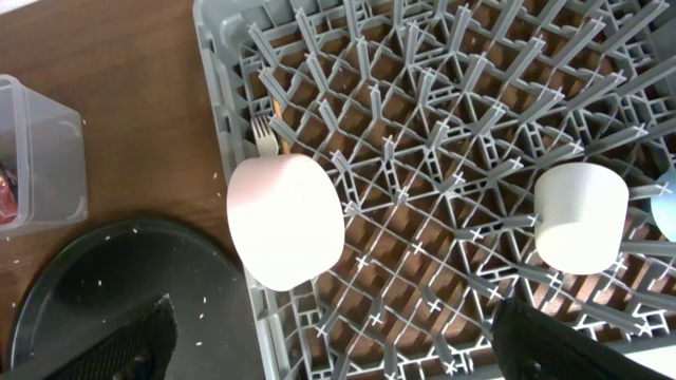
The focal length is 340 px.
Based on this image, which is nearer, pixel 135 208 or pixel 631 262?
pixel 631 262

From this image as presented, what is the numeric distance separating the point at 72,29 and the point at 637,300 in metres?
0.818

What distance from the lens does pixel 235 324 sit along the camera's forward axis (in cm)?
42.1

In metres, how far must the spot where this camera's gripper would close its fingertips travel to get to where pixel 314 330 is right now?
0.334

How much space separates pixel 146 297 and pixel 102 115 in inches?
10.58

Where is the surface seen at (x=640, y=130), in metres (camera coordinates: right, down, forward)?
(0.268, -0.052, 0.298)

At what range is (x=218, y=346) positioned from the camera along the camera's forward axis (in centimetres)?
42.2

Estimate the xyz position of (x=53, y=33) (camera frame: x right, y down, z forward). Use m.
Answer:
(-0.435, -0.242, 0.525)

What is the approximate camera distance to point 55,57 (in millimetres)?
519

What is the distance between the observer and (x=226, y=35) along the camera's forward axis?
421 millimetres

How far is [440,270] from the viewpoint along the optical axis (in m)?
0.389

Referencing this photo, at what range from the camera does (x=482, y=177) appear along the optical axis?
1.281ft

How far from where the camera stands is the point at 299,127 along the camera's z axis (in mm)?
425

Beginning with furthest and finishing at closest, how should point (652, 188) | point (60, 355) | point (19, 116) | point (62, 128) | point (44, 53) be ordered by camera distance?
point (44, 53) → point (62, 128) → point (19, 116) → point (652, 188) → point (60, 355)

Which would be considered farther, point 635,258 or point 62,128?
point 62,128

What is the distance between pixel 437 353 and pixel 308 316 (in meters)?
0.147

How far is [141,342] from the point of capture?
0.078 meters

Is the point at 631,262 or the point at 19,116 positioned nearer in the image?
the point at 631,262

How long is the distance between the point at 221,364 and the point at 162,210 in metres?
0.213

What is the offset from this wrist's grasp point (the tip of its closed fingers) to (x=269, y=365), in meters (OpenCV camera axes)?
(-0.060, 0.127, 0.218)

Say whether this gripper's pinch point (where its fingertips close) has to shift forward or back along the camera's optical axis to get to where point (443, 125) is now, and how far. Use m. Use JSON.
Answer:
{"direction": "forward", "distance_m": 0.230}

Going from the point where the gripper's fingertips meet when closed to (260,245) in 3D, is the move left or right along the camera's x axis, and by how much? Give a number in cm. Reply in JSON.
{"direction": "left", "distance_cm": 5.4}

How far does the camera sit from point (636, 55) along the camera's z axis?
382 millimetres

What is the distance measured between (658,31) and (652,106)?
3.13 inches

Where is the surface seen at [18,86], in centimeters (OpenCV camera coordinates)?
(-37.5, -12.3, 40.2)

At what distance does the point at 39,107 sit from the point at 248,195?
0.370m

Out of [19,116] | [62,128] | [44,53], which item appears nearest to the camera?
[19,116]
